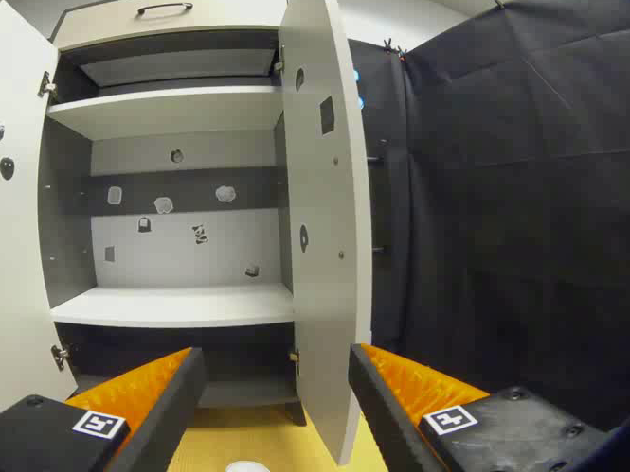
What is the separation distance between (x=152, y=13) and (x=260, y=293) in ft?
2.427

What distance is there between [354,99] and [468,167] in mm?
852

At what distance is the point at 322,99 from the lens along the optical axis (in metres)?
0.297

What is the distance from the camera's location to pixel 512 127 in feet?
2.428

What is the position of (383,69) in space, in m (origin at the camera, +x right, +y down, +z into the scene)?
(0.334, -0.826, 1.132)

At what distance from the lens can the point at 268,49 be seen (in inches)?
22.68

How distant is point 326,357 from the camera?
0.335 meters

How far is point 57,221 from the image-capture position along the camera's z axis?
45.1cm

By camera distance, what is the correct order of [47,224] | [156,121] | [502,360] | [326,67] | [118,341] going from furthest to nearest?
[502,360] → [118,341] → [156,121] → [47,224] → [326,67]

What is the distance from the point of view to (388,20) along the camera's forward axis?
1195mm

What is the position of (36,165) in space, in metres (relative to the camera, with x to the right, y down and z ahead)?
(-0.494, -0.137, 0.352)

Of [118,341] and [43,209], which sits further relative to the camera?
[118,341]

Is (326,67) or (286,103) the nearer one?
(326,67)

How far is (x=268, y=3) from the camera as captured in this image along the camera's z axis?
0.463 metres

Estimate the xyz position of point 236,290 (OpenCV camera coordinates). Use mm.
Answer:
(-173, 142, 651)

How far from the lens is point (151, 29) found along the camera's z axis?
397 mm

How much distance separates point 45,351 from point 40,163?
1.320 feet

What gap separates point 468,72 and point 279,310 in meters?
1.093

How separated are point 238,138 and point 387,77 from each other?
0.846 metres

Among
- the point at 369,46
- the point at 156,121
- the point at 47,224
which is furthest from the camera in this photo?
the point at 369,46

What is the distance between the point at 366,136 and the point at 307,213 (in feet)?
2.716

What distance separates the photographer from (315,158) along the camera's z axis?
33.7 cm

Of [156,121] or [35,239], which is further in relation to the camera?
[156,121]
